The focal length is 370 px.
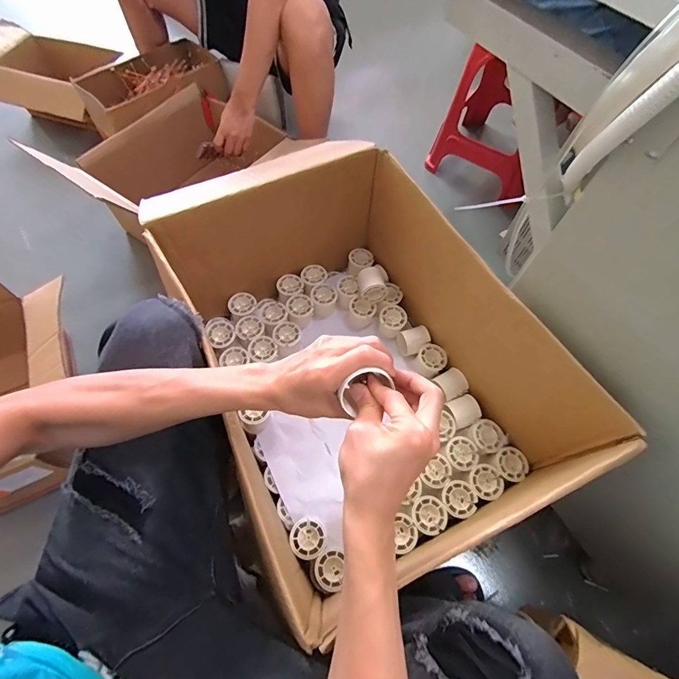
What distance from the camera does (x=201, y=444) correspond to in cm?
44.9

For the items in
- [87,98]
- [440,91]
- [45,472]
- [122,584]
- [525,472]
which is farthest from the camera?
[440,91]

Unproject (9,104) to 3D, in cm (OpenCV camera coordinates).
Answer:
(-116.8, -83.2, 129.9)

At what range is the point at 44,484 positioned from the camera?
73.0 centimetres

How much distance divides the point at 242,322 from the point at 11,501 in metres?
0.579

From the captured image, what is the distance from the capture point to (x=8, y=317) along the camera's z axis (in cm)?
83.1

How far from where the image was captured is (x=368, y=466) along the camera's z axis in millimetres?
287

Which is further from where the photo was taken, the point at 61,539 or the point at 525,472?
the point at 525,472

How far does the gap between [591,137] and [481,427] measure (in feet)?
1.471

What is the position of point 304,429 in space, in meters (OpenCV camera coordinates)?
(-0.065, 0.165, 0.675)

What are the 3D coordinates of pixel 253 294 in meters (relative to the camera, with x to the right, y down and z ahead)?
(-0.185, -0.095, 0.785)

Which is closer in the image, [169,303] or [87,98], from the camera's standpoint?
[169,303]

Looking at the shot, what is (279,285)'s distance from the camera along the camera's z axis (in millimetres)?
778

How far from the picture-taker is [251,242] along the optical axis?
68.5cm

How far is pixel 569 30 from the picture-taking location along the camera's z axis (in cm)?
77.6

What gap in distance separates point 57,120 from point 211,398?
1561 millimetres

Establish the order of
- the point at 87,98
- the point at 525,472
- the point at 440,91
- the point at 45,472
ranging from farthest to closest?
the point at 440,91
the point at 87,98
the point at 45,472
the point at 525,472

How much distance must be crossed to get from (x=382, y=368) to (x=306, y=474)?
15.35 inches

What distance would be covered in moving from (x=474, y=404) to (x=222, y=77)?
4.013ft

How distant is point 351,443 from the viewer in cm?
29.9

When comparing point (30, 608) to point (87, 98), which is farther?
point (87, 98)

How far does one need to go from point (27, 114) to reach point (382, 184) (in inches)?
57.62

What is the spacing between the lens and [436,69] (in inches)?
65.51
